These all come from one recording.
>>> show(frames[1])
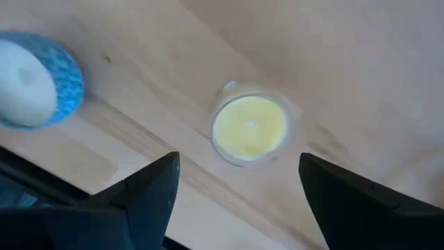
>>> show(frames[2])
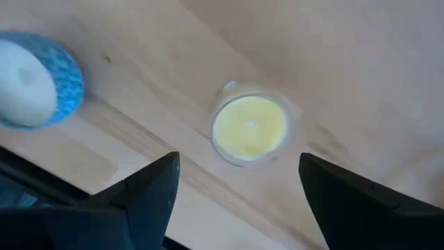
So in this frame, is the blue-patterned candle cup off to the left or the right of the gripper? left
